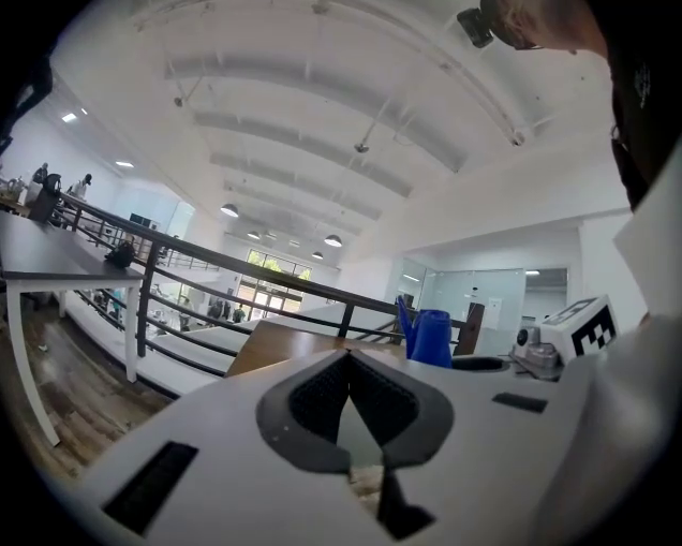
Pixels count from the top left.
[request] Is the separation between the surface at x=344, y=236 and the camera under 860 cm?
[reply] yes
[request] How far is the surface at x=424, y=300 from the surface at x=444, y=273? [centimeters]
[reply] 102 cm
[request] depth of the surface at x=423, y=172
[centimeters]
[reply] 285 cm
